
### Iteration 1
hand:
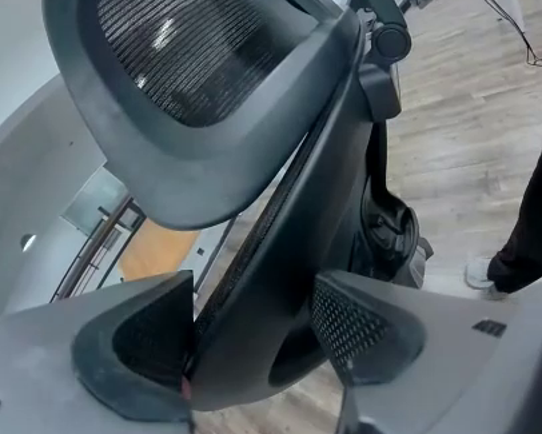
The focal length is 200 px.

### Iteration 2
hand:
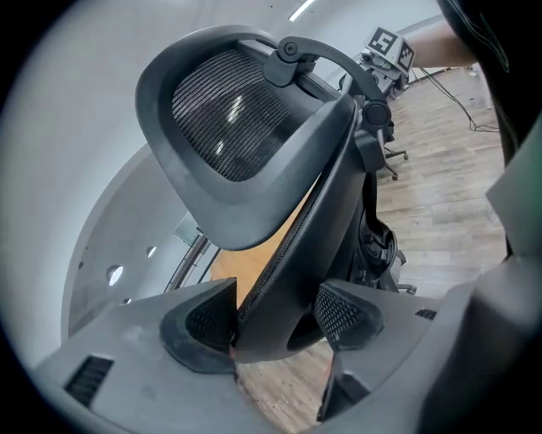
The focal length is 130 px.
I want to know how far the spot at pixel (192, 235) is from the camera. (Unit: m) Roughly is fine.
The depth is 6.2 m.
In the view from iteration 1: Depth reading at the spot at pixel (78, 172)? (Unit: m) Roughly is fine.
Roughly 4.4 m from the viewpoint.
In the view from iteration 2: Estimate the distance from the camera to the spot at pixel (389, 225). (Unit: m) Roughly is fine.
0.9 m, roughly.
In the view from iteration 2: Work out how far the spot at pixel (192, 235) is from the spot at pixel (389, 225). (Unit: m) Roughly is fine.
Estimated: 7.6 m.
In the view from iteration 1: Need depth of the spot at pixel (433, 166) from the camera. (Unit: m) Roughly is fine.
Around 1.1 m.
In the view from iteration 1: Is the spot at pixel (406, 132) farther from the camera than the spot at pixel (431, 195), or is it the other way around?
Probably the spot at pixel (406, 132).
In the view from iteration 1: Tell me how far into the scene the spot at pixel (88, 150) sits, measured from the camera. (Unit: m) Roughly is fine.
It's 4.2 m away.
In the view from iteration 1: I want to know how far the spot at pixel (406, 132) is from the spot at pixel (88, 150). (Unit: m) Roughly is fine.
Best guess: 7.0 m.
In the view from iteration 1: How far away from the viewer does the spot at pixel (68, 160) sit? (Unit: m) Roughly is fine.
That's 3.7 m.
